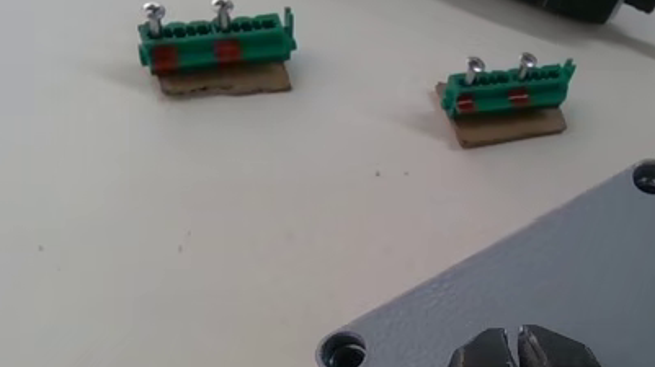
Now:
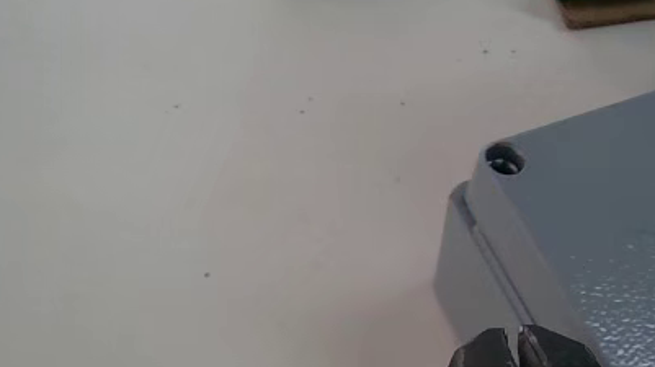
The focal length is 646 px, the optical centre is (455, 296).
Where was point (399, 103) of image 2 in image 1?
[285, 236]
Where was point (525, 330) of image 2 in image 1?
on the gripper
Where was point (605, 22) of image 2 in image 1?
[498, 139]
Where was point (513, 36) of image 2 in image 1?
[406, 157]
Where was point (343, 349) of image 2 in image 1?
out of view
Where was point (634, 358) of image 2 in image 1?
out of view
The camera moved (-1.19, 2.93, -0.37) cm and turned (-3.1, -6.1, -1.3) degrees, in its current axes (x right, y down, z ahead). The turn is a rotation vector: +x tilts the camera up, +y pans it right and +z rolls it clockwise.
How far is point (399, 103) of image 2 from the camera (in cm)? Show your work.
Same point in image 1: (285, 236)
Lens distortion: small
Without the rotation = (285, 236) rotated by (3.1, 6.1, 1.3) degrees = (358, 199)
Shift in y = 199 - 103 = 96 px
Pixels from centre = 199 - 296 = -97 px
Depth = (focal length × move down - pixels from centre × move ahead) / shift = (646 × 2.93 - (-97) × (-0.37)) / 96 = (1892.78 - 35.89) / 96 = 1856.89 / 96 = 19.3 cm
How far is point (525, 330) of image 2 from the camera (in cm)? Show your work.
Same point in image 1: it moves with the camera, so can't triangulate
Depth ≈ 10.4 cm
